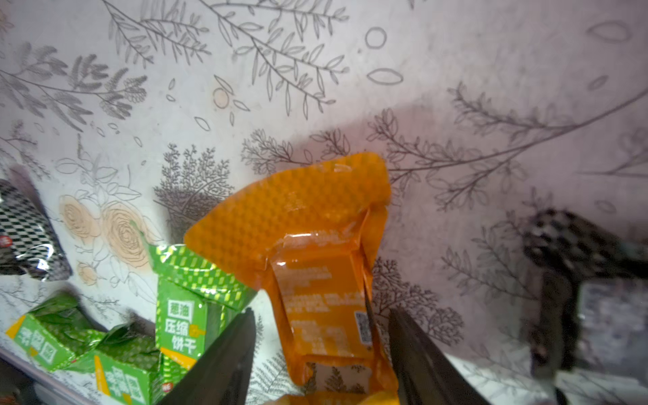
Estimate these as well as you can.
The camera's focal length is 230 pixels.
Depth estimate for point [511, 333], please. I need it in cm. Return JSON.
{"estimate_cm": 8.6}
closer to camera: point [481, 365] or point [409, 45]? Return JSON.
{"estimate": "point [409, 45]"}
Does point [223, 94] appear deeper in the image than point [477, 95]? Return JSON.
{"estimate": true}
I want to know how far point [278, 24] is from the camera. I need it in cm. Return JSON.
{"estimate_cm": 8.0}
